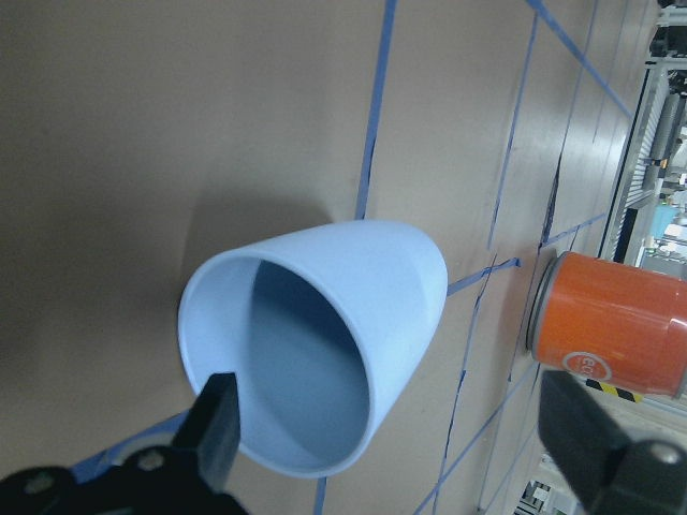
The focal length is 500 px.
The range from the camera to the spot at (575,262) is 74.7cm.
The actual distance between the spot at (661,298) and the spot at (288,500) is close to 59.8cm.
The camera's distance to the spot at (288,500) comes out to 28.3cm.
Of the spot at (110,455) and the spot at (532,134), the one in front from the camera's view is the spot at (110,455).
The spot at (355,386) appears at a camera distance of 20.4cm.
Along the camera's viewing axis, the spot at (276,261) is 15.3cm out.
